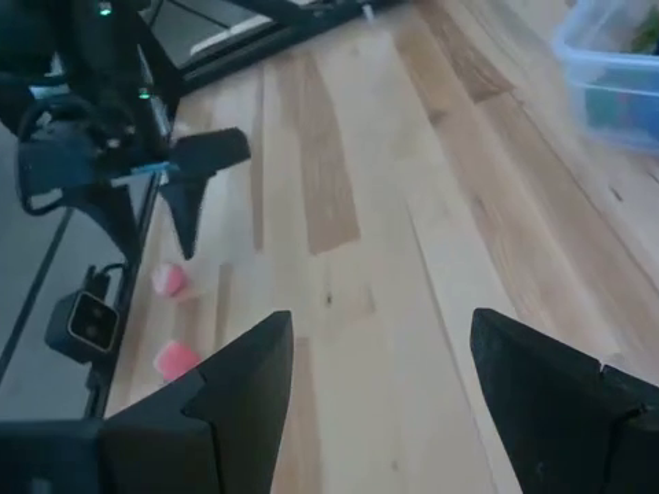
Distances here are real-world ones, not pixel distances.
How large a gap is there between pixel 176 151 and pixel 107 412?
0.212m

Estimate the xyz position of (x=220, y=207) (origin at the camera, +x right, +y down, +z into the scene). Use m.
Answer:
(-0.113, -0.041, 0.468)

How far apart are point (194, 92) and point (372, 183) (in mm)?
410

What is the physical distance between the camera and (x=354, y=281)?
340 mm

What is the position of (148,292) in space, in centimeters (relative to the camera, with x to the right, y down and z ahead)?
(-17.0, 4.4, 42.6)

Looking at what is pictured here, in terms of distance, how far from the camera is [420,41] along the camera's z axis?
52.1 centimetres

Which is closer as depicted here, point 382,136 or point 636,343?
point 636,343

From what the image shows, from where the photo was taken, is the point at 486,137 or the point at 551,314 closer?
the point at 551,314

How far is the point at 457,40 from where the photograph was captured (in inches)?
19.40

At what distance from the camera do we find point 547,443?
0.241ft

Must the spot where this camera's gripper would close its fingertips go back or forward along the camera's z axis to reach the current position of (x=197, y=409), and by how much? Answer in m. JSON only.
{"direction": "back", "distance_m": 0.048}

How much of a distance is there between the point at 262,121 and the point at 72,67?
0.823 ft

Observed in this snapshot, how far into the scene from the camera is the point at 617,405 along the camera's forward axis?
6.0 centimetres

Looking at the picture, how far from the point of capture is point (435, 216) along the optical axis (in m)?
0.350

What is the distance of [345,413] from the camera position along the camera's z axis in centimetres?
27.9

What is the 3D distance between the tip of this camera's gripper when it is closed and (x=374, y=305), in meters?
0.214

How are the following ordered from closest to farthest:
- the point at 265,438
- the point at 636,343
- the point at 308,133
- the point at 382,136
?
the point at 265,438, the point at 636,343, the point at 382,136, the point at 308,133

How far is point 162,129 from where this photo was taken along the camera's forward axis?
0.357m

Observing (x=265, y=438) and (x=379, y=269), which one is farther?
(x=379, y=269)

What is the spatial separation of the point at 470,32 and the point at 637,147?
0.837 feet

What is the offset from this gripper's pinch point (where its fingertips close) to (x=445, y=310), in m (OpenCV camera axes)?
(0.064, 0.023, 0.187)

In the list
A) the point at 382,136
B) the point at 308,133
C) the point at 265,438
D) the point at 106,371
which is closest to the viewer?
the point at 265,438

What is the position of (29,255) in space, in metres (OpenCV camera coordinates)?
(-1.515, 0.045, 2.284)

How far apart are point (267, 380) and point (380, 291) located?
0.820 ft

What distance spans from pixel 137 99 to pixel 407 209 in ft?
0.731

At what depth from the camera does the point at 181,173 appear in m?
0.342

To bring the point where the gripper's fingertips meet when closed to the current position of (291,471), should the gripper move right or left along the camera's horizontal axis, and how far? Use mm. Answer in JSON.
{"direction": "left", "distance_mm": 36}
